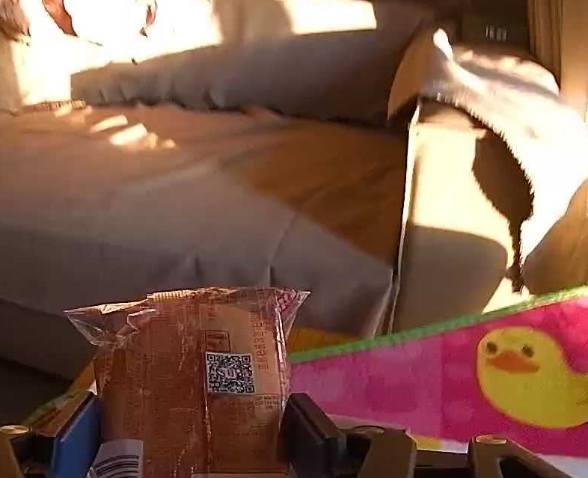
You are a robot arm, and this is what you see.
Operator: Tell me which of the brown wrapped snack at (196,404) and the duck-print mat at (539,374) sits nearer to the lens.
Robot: The brown wrapped snack is nearer the lens.
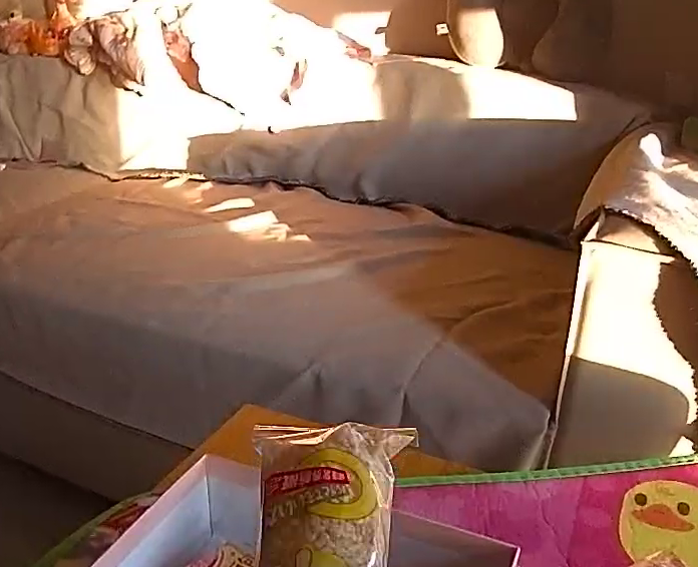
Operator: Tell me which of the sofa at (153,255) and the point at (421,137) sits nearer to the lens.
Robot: The sofa at (153,255) is nearer the lens.
